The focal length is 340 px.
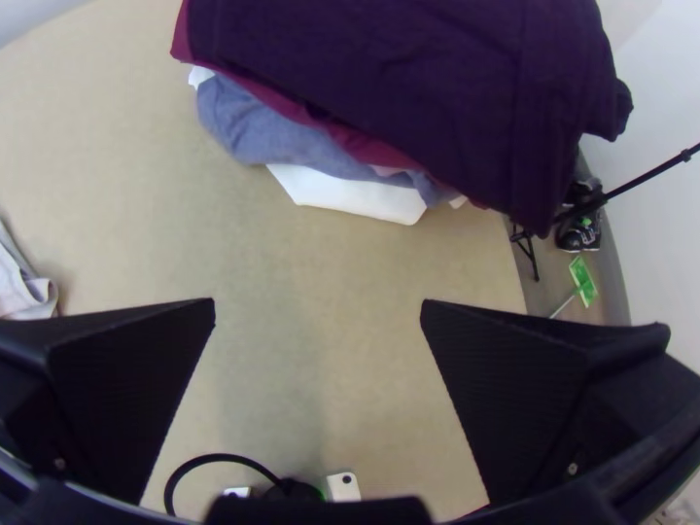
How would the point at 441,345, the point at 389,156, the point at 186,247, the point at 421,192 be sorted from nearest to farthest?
the point at 441,345
the point at 389,156
the point at 421,192
the point at 186,247

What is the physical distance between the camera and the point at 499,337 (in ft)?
0.230

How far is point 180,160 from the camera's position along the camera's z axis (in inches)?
10.55

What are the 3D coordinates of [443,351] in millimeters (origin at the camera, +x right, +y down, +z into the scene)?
(29, 28, 98)

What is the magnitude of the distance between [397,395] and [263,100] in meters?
0.259

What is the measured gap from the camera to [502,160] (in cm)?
14.9

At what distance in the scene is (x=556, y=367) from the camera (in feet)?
0.169

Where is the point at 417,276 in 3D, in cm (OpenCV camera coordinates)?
(5.9, 1.3, 28.9)

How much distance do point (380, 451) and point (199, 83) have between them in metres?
0.382

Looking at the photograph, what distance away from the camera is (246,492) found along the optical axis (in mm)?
230

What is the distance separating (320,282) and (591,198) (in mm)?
1570

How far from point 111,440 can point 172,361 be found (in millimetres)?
30

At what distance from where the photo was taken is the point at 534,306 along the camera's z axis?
133.7 centimetres

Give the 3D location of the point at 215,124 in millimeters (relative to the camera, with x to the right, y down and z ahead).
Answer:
(-117, -118, 256)

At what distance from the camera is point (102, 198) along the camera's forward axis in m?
0.249

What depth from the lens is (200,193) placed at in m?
0.267

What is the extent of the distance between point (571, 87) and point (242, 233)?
0.259m

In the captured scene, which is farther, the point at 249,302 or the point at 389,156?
the point at 249,302

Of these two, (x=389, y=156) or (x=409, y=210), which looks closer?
(x=389, y=156)

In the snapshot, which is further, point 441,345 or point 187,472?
point 187,472

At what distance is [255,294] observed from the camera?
0.263 metres

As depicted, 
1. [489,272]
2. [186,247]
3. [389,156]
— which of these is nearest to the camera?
[389,156]

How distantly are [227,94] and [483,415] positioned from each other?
293mm
